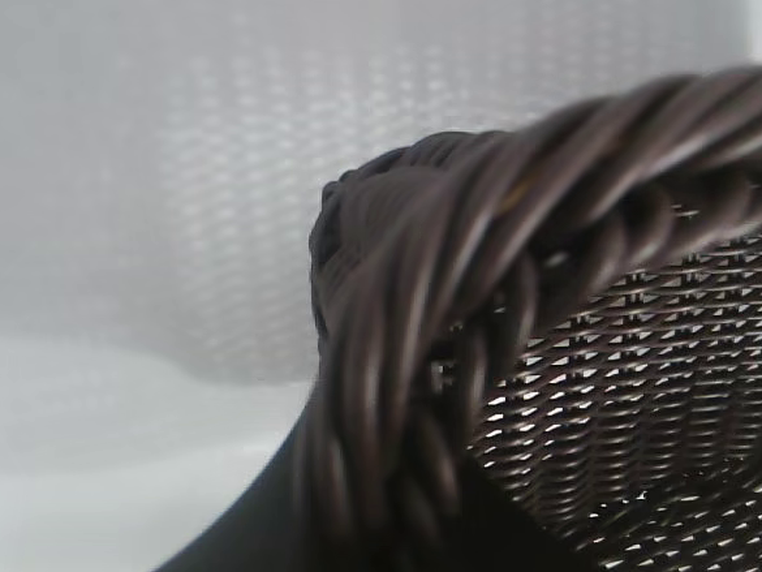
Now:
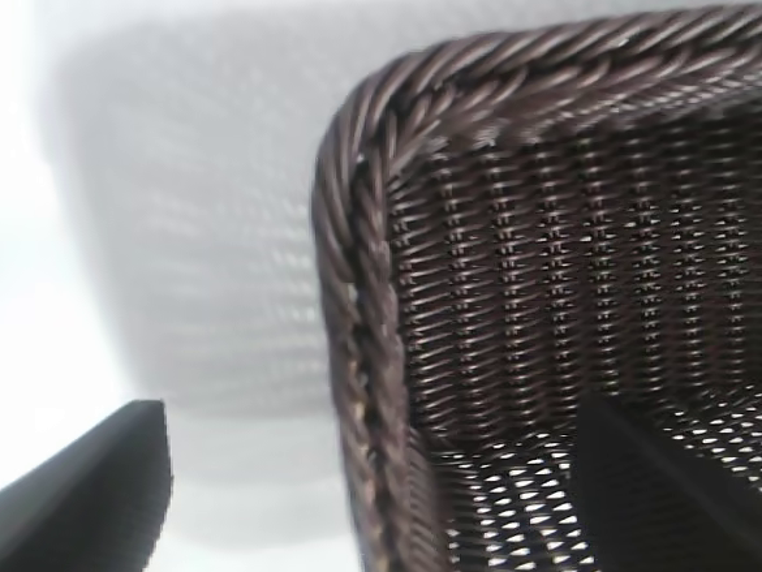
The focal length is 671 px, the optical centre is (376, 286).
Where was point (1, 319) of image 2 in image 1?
out of view
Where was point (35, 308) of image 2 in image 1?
out of view
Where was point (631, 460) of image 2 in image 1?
on the gripper
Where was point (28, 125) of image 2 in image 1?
out of view
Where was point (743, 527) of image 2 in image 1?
on the gripper
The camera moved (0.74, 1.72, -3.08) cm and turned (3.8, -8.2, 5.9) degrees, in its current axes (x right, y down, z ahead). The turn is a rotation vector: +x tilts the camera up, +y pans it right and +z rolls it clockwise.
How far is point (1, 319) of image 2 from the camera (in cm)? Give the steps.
Same point in image 1: out of view, so can't triangulate
Depth by eye ≈ 25.0 cm
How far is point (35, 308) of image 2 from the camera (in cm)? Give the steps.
Same point in image 1: out of view, so can't triangulate
Depth by eye ≈ 25.2 cm
